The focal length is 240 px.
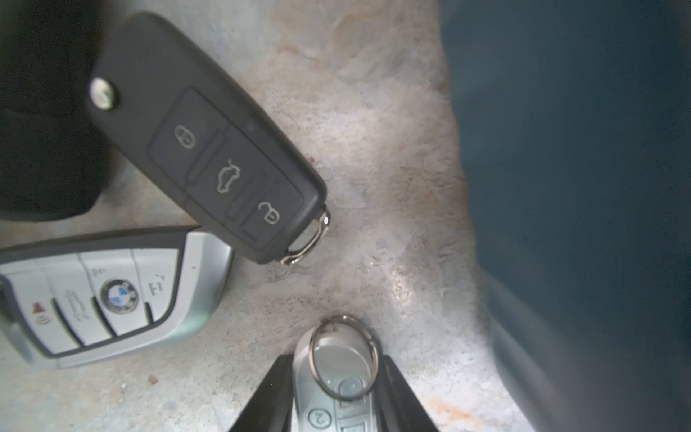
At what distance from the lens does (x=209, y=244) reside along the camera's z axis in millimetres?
72

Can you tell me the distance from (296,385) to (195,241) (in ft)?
0.179

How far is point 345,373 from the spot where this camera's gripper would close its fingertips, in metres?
0.016

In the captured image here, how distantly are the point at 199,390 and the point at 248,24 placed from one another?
4.58 inches

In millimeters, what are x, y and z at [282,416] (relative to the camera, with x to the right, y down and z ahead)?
(-17, 56, 76)

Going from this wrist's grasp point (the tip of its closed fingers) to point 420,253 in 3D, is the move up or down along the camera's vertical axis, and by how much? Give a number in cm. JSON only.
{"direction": "up", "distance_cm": 4.1}

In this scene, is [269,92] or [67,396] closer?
[269,92]

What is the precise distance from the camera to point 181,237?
7.3 centimetres

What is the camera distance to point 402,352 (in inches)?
3.59

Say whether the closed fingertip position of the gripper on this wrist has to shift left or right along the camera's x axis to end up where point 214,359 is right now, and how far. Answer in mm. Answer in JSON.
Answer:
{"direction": "left", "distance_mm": 45}

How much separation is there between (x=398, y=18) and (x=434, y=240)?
63mm

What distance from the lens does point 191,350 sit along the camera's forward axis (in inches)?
3.45

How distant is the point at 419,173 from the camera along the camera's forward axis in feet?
0.254

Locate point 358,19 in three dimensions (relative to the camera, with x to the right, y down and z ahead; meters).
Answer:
(0.006, -0.054, 0.067)

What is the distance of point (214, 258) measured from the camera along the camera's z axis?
0.074 m

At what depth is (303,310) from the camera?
0.086 m

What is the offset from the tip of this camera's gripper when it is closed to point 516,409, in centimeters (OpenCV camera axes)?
(7.4, 2.1, 0.5)

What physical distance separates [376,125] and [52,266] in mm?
105

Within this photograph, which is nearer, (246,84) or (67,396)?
(246,84)

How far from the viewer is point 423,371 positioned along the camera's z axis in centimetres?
9.4

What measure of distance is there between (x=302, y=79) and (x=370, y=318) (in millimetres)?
76

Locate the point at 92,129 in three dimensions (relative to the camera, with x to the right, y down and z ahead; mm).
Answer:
(-69, -25, 68)

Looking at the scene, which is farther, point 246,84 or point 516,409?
point 516,409

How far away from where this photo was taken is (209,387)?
0.091m

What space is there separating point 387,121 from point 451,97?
0.067ft
